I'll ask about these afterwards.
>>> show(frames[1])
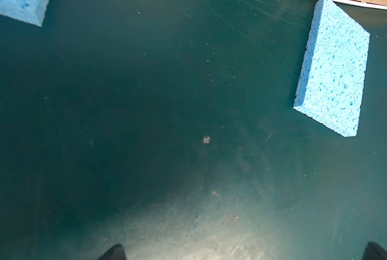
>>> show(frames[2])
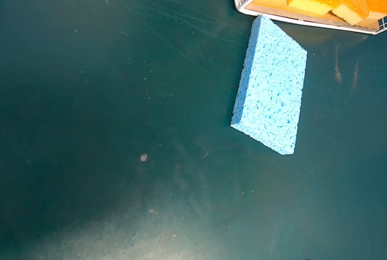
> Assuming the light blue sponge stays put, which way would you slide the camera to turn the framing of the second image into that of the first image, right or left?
left
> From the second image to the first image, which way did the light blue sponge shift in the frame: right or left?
right
